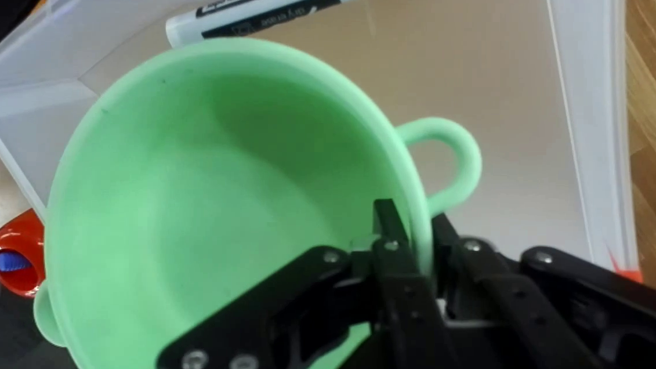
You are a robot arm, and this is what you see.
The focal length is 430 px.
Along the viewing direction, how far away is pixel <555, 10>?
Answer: I'd estimate 17.2 centimetres.
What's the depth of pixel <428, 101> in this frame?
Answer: Pixel <428, 101> sits about 19.7 centimetres away.
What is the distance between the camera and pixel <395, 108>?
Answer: It's about 20.1 centimetres away.
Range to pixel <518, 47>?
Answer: 18.2 centimetres or so.
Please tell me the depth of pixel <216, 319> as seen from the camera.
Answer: Around 9.6 centimetres.
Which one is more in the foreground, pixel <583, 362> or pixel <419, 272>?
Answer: I'd say pixel <583, 362>.
